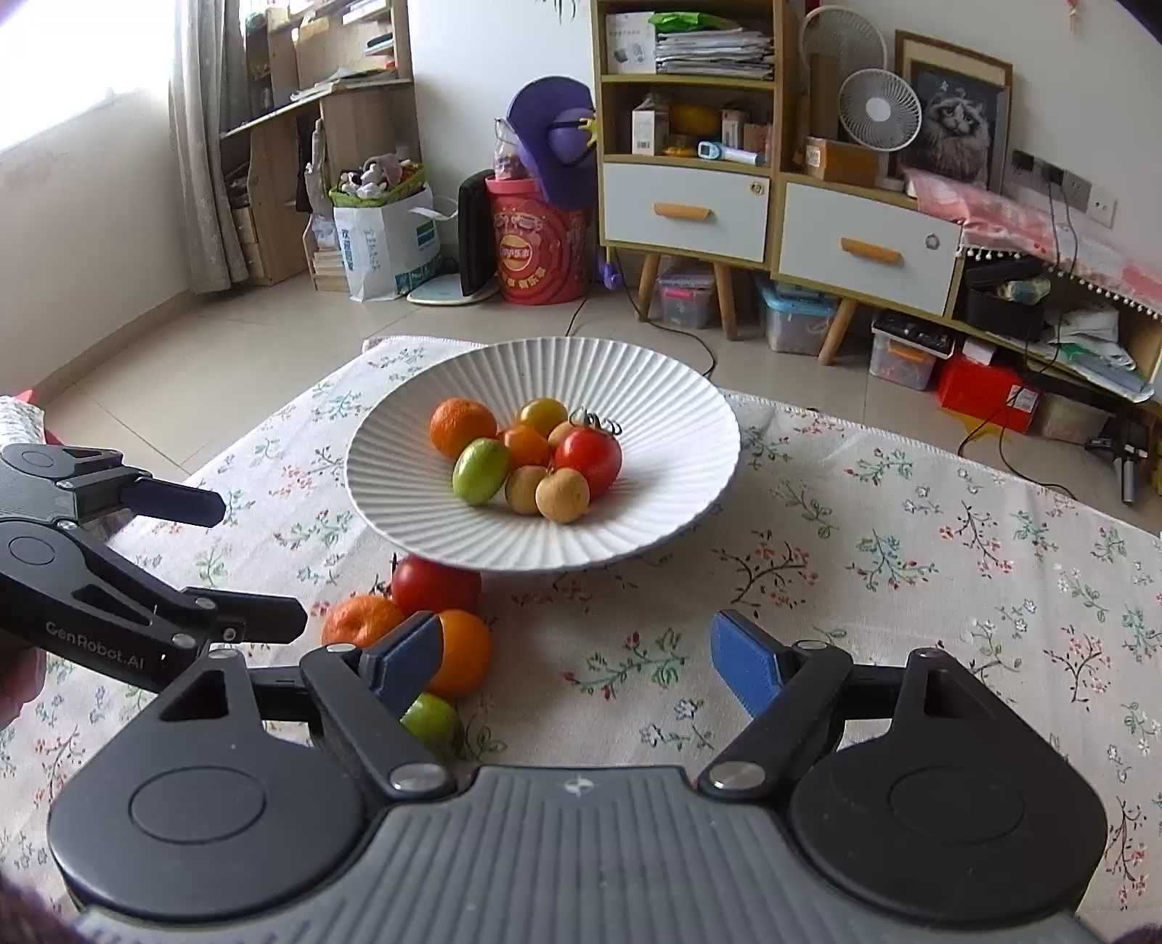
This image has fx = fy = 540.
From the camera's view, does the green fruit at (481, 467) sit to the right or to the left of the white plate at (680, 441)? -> left
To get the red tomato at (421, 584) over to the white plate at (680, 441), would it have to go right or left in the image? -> right
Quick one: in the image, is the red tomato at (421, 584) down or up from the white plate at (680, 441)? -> down
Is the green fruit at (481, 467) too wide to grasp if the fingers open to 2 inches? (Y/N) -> N
